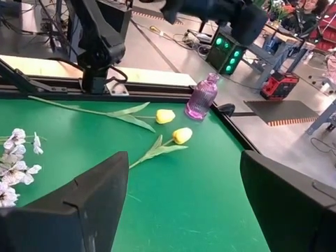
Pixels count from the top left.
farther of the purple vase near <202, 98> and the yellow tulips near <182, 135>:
the purple vase
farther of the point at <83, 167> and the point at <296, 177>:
the point at <83, 167>
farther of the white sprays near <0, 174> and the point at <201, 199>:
the point at <201, 199>
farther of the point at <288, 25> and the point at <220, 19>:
the point at <288, 25>
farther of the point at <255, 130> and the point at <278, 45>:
the point at <278, 45>
